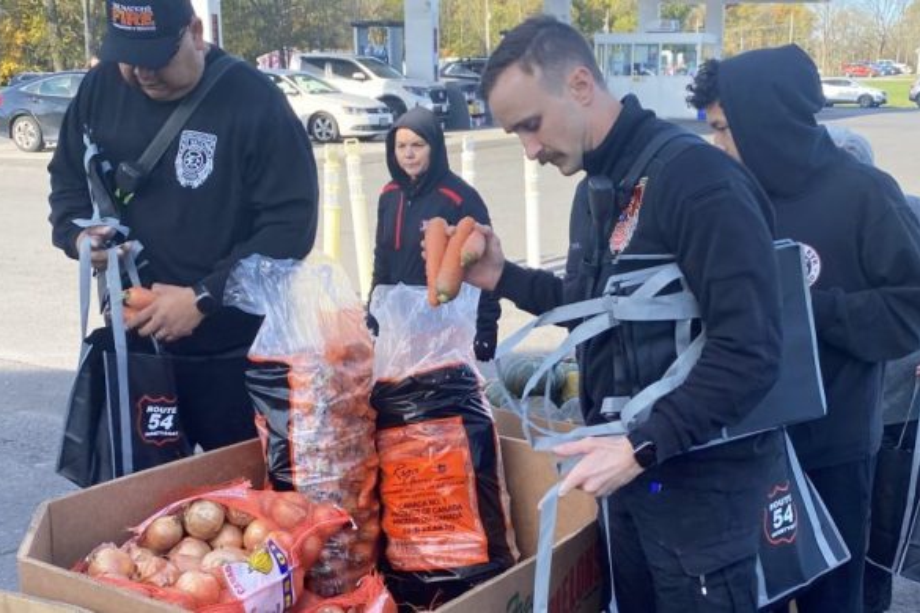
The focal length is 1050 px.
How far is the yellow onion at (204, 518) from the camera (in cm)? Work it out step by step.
Edge pixels: (182, 520), (225, 520)
Actual size ~ 9.3 cm
Apparent size = 225 - 182 = 43 px
Depth = focal length * actual size / apparent size = 1050 * 9.3 / 43 = 227.1 cm
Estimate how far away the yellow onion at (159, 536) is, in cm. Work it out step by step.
Edge pixels: (141, 534), (184, 534)
Actual size ~ 9.3 cm
Apparent size = 184 - 141 = 43 px
Depth = focal length * actual size / apparent size = 1050 * 9.3 / 43 = 227.1 cm
